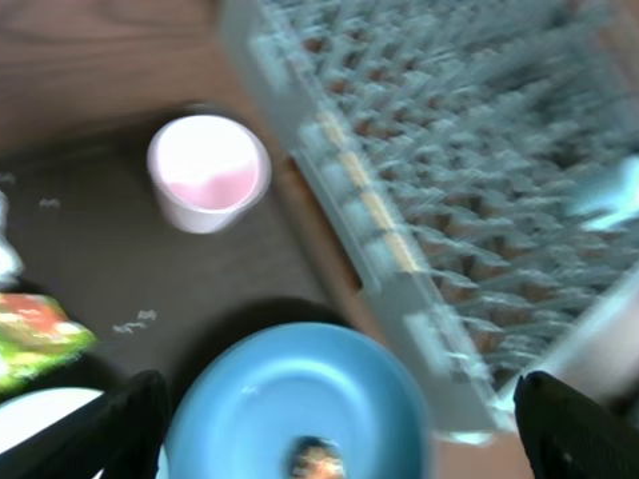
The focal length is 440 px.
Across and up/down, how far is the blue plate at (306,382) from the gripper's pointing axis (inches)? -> It's 1.3 in left and 7.9 in down.
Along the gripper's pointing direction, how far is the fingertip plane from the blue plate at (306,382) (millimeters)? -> Around 209 mm forward.
